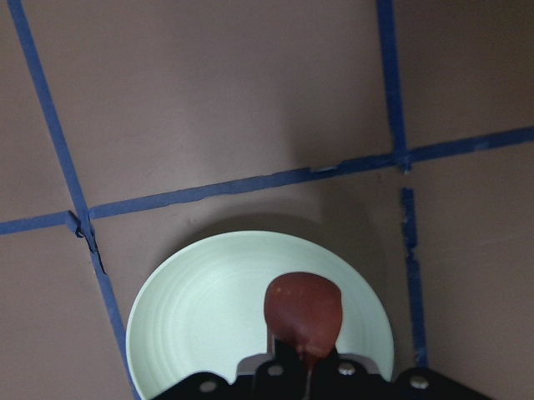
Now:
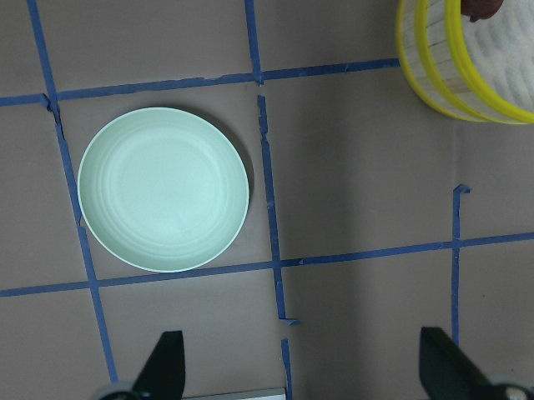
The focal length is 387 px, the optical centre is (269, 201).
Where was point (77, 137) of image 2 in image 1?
[122, 269]
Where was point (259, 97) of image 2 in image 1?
[402, 190]
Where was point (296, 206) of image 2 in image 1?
[466, 354]
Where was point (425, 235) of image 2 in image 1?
out of view
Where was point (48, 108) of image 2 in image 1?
[78, 232]
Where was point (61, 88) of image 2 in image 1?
[93, 202]
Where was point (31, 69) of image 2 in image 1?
[48, 177]
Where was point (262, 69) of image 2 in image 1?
[409, 145]
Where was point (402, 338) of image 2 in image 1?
out of view
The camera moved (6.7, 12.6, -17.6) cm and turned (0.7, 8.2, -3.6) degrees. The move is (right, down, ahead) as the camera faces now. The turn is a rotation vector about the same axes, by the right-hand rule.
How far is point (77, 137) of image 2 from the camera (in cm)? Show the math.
Same point in image 1: (122, 269)
Lens distortion: small
Without the rotation = (122, 269) rotated by (-0.7, -8.2, 3.6) degrees = (50, 267)
Parallax in y = 267 - 137 = 130 px
Pixels from centre = 267 - 201 = 66 px
Depth = (focal length * move down - pixels from centre * move ahead) / parallax = (387 * 12.6 - 66 * (-17.6)) / 130 = (4876.2 - (-1161.6)) / 130 = 6037.8 / 130 = 46.4 cm
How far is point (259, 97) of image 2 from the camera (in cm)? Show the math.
Same point in image 1: (402, 190)
Lens distortion: small
Without the rotation = (402, 190) rotated by (-0.7, -8.2, 3.6) degrees = (343, 201)
Parallax in y = 201 - 97 = 104 px
Pixels from centre = 201 - 201 = 0 px
Depth = (focal length * move down - pixels from centre * move ahead) / parallax = (387 * 12.6 - 0 * (-17.6)) / 104 = (4876.2 - 0) / 104 = 4876.2 / 104 = 46.9 cm
